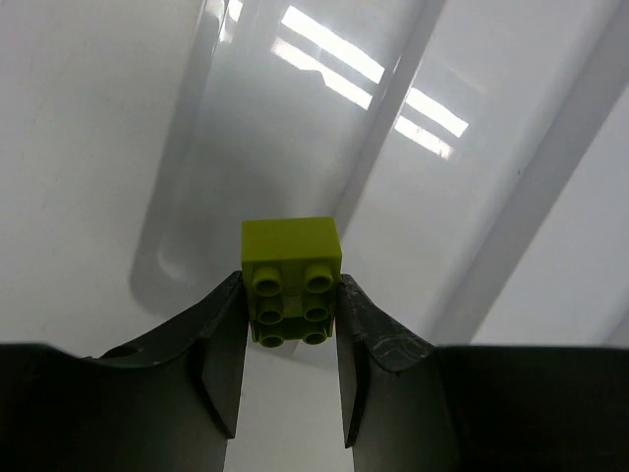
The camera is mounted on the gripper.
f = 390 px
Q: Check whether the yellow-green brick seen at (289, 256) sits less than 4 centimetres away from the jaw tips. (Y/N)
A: Y
